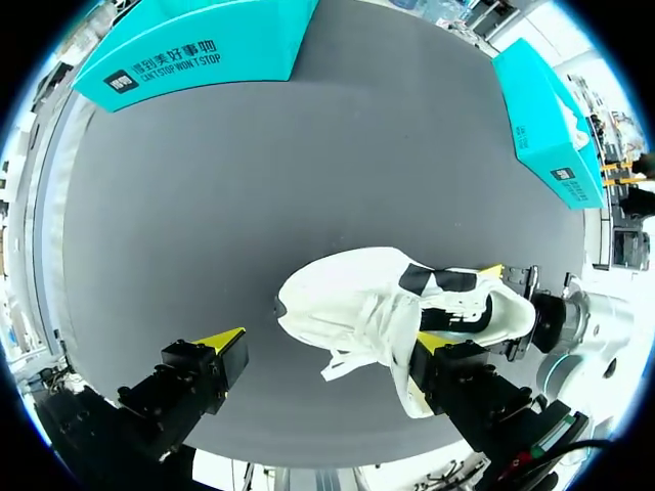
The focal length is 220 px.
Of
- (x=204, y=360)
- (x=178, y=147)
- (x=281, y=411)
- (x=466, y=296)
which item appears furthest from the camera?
(x=281, y=411)

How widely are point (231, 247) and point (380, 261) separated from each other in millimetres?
163

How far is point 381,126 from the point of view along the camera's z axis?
0.770 ft

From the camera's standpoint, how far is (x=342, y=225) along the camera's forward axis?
0.785ft

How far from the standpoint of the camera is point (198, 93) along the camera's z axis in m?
0.205

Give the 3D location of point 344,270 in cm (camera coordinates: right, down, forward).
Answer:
(1.7, 1.8, 19.6)

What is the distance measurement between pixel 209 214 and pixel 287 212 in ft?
0.307

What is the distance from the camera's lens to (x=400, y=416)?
0.891 ft

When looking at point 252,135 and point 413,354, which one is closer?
point 413,354

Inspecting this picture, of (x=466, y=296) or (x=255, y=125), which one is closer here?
(x=466, y=296)

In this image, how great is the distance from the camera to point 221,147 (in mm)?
219

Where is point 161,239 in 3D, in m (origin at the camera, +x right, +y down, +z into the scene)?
(-0.212, -0.014, 0.219)

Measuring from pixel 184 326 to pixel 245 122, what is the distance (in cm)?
27.4

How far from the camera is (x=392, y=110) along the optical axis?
0.234 m

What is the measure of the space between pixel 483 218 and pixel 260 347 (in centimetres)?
35.8

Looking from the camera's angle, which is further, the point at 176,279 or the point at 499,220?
the point at 499,220

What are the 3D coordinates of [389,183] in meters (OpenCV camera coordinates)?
(0.075, -0.080, 0.241)

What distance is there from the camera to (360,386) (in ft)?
0.845

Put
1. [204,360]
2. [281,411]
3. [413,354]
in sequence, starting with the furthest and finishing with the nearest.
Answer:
1. [281,411]
2. [413,354]
3. [204,360]

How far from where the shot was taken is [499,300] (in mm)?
212

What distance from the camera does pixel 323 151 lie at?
0.231 m

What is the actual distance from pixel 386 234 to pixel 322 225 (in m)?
0.075

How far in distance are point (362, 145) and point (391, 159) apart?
0.039 metres
